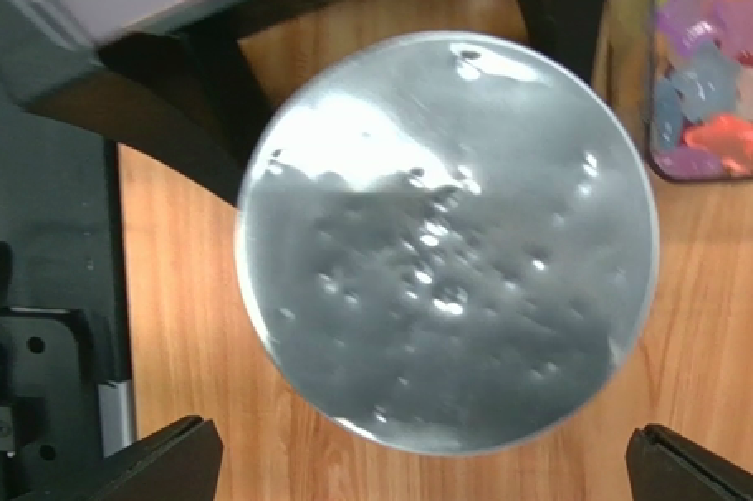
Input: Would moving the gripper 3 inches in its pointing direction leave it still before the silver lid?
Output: No
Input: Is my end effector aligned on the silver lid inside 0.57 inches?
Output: No
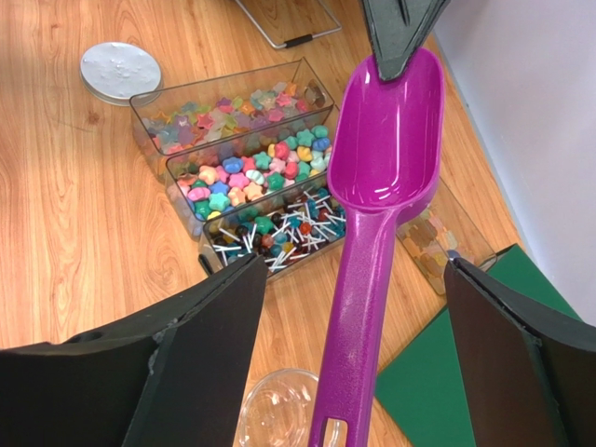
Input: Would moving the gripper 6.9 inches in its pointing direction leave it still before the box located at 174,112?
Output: Yes
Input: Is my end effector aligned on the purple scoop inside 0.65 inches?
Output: No
